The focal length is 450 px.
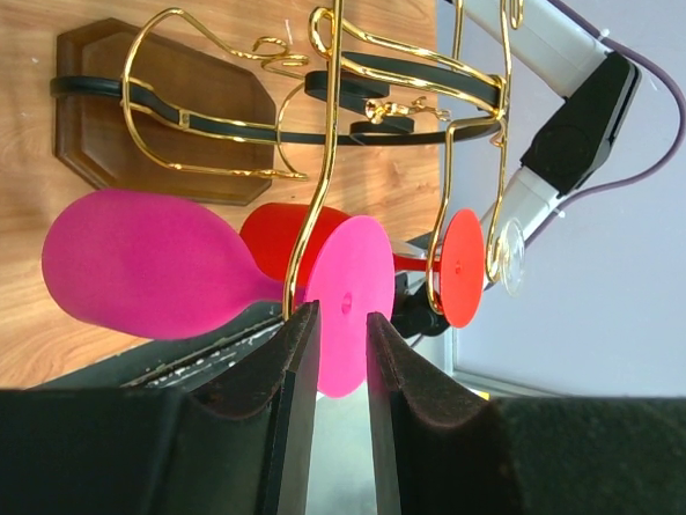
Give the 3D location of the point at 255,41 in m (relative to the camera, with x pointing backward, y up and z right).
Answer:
(-0.475, 0.229, -0.093)

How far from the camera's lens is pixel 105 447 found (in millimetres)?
31

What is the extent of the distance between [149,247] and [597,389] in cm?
86.8

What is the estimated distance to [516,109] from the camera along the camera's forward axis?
31.35 inches

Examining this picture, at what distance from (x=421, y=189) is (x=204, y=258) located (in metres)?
0.641

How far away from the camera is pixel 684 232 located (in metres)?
0.697

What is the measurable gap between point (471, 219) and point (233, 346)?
313mm

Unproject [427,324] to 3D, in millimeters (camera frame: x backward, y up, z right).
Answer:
(-592, -88, 110)

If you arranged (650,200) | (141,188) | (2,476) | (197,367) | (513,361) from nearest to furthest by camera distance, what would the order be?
(2,476)
(141,188)
(197,367)
(650,200)
(513,361)

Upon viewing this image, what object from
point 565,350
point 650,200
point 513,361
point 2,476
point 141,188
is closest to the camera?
point 2,476

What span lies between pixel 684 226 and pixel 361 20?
582 mm

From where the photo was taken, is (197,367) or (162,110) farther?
(197,367)

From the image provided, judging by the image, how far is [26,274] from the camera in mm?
329

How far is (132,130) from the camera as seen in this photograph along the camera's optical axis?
0.323m

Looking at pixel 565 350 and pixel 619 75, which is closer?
pixel 619 75

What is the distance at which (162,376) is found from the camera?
0.431 m

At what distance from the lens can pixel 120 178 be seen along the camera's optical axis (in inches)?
14.44

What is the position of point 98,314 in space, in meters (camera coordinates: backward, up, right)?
(-0.227, -0.029, -0.124)

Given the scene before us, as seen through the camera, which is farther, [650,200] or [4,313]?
[650,200]

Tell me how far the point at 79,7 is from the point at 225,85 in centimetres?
13.6

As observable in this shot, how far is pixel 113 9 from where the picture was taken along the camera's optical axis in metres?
0.360

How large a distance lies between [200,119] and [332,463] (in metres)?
0.511

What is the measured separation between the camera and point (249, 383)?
0.267ft
